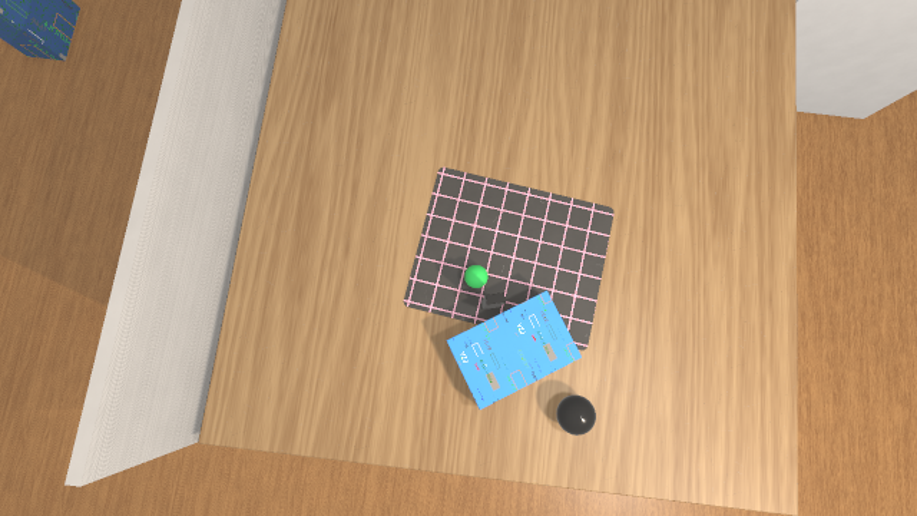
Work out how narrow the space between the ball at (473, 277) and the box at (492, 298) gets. around 2.3 centimeters
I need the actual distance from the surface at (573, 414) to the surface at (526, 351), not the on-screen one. around 12.8 centimeters
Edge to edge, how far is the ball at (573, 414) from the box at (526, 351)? around 5.1 centimeters
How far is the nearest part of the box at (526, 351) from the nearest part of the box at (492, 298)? around 1.2 centimeters
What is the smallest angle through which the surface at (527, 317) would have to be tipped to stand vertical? around 90°
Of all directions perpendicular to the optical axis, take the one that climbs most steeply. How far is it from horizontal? around 10°
